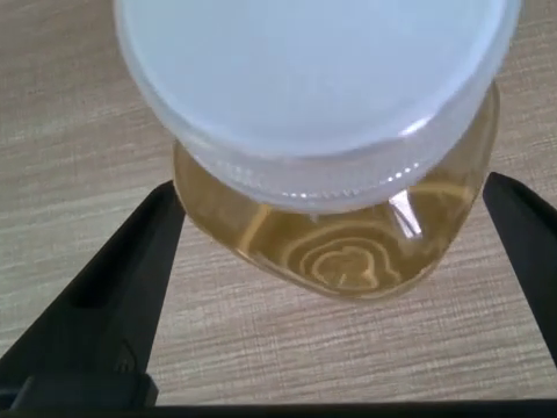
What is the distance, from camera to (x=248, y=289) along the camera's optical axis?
21.1 cm

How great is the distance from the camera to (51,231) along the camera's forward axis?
0.788ft

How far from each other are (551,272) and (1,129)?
1.019ft

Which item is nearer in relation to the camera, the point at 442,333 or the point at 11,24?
the point at 442,333

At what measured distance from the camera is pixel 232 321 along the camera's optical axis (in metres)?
0.209

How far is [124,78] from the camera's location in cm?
25.1

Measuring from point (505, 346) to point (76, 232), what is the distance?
0.811 feet

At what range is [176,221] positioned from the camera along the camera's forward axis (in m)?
0.114

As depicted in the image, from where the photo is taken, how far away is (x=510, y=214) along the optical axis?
10.3cm

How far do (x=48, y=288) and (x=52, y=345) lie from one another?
0.192 m

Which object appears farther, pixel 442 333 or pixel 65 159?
pixel 65 159

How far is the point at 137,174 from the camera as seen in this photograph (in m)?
0.236

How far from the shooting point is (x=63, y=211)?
0.791ft

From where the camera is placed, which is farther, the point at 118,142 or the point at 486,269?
the point at 118,142

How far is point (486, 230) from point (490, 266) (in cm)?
1.9

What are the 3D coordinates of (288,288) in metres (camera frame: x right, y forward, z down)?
(0.006, 0.207, 0.043)

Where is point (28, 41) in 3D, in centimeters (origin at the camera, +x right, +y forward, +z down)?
(-17.2, 27.3, -11.6)

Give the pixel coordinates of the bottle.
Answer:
(334,258)
